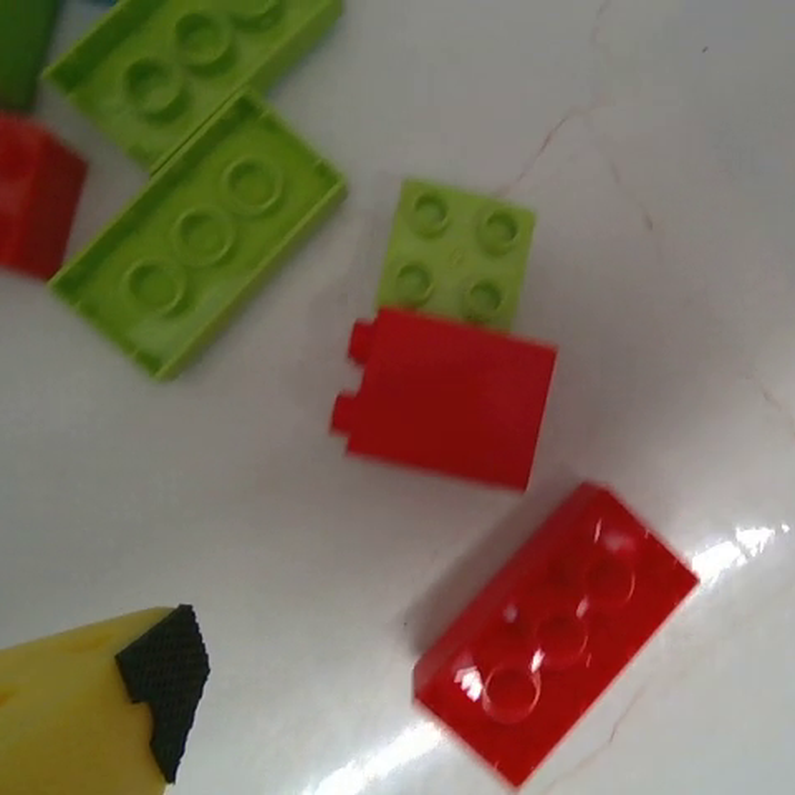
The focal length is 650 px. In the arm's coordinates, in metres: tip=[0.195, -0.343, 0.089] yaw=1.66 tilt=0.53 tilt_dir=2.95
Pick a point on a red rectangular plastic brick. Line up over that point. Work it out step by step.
Red rectangular plastic brick: pixel (555, 631)
Where the gripper would land: (459, 551)
Offset right in the image: about 0.020 m
Offset up in the image: about -0.016 m
Image right, in the arm's axes = (cos(yaw), sin(yaw)) = (cos(1.66), sin(1.66)) = (-0.089, 0.996)
Image up, in the arm's axes = (-sin(yaw), cos(yaw)) = (-0.996, -0.089)
Move = offset right * image right + offset up * image up = 0.020 * (-0.089, 0.996) + (-0.016) * (-0.996, -0.089) = (0.014, 0.021) m
Goal = tip + move = (0.195, -0.343) + (0.014, 0.021) = (0.209, -0.322) m
Length of the move = sqrt(0.014^2 + 0.021^2) = 0.025 m
Lined up before the move (within 0.02 m)? 0.025 >= 0.02, so no
